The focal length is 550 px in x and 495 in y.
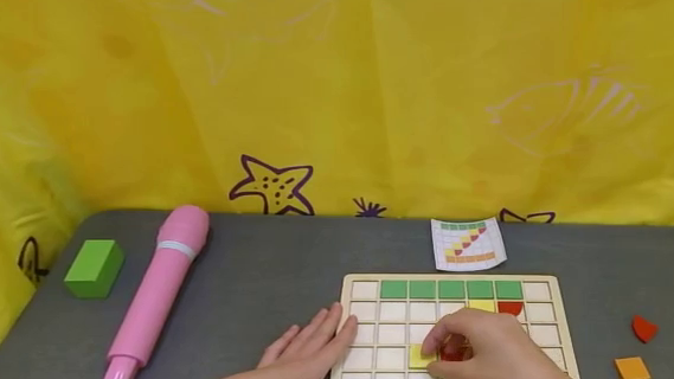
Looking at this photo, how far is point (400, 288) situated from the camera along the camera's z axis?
1.823 feet

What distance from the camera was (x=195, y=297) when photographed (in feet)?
1.900

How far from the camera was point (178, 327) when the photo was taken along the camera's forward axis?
0.547m

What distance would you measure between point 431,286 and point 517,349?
6.66 inches

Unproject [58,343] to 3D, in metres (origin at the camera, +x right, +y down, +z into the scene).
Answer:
(-0.257, 0.162, 0.548)

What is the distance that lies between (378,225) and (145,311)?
0.845ft

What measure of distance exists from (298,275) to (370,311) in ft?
0.306

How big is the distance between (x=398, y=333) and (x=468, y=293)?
0.296 feet

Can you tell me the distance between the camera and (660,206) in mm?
588

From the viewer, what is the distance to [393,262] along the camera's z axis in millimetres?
585

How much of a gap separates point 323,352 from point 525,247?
0.859 ft

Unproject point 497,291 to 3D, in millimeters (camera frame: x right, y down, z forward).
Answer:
(163, 114, 538)

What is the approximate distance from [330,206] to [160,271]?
0.200m

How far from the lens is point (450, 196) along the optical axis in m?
0.622

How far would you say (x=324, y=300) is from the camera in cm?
54.9

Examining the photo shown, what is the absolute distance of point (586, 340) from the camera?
1.575 ft

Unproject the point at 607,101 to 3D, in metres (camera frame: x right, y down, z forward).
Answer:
(0.251, -0.093, 0.502)

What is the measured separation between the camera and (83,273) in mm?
579
